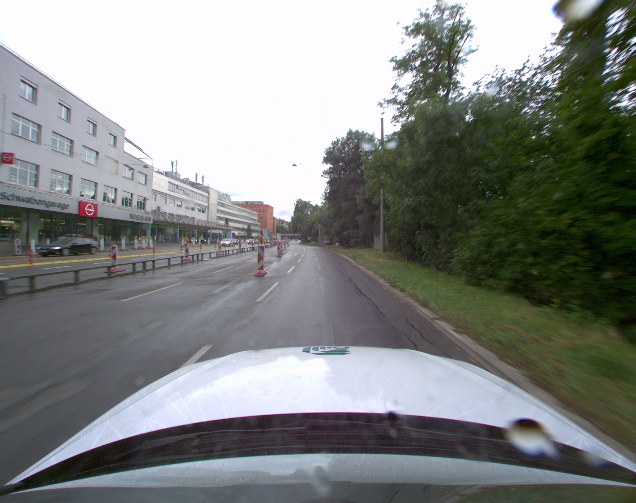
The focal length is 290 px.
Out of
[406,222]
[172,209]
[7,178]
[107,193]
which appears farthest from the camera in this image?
[172,209]

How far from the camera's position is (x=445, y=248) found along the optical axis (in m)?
10.5

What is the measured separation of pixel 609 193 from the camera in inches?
281

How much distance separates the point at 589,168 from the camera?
702 cm

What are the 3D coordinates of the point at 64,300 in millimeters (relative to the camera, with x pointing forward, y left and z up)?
(7730, 6570, -1246)

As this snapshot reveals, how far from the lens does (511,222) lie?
7720 millimetres

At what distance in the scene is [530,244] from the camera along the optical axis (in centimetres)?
708

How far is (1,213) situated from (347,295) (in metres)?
32.1

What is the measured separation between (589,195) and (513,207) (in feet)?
6.34

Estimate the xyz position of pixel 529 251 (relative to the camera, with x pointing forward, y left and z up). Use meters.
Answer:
(7.11, -5.27, 0.00)

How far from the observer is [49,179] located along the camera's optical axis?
29.2m

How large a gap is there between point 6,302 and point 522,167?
16845 mm

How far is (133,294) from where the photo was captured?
338 inches

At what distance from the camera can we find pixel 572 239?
253 inches

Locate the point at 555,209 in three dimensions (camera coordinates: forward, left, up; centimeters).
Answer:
(689, -578, 102)

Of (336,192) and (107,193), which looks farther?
(107,193)

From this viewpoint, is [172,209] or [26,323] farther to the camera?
[172,209]

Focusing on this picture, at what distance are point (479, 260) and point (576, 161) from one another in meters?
3.69

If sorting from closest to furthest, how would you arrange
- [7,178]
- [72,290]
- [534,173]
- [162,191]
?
1. [534,173]
2. [72,290]
3. [7,178]
4. [162,191]

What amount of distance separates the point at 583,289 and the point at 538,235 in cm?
149

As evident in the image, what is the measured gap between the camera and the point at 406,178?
11.8 metres

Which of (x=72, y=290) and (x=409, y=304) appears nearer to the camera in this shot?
(x=409, y=304)

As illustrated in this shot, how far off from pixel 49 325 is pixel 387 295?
7.22 meters
